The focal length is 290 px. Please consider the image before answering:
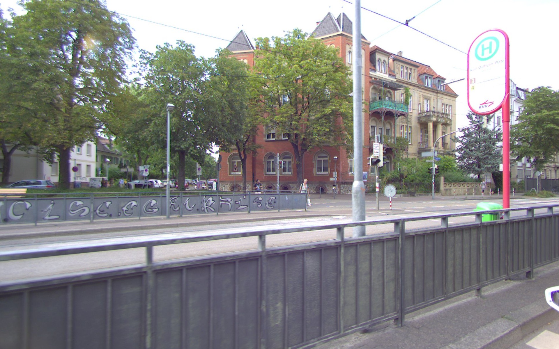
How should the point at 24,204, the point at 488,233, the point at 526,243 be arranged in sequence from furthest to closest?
the point at 24,204 → the point at 526,243 → the point at 488,233

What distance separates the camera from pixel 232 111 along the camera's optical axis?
21854 millimetres

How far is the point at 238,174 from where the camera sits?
35.5 meters

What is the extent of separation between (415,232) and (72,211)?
416 inches

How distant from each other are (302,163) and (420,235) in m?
25.5

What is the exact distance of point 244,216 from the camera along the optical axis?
10102 millimetres

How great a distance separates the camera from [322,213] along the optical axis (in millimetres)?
11864

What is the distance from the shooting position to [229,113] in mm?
19505

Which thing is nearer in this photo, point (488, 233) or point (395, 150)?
point (488, 233)

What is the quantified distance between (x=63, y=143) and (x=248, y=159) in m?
20.1

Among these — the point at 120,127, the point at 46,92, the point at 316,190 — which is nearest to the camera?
the point at 46,92

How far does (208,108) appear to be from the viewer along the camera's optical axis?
17109 millimetres

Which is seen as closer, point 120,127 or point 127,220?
point 127,220

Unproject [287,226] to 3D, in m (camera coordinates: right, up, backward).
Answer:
(0.19, -1.48, -8.86)

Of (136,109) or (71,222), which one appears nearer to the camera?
(71,222)

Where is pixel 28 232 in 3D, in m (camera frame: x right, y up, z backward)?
(-6.26, -1.33, -7.10)

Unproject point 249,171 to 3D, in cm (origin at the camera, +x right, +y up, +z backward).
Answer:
(-394, 66, -3527)

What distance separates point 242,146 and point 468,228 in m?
29.4

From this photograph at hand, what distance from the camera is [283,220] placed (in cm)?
1000

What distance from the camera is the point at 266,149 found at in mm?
34826

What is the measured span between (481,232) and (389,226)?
5.67m

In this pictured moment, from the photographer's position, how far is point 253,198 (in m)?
12.5

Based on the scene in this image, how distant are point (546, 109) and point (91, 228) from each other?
43750mm
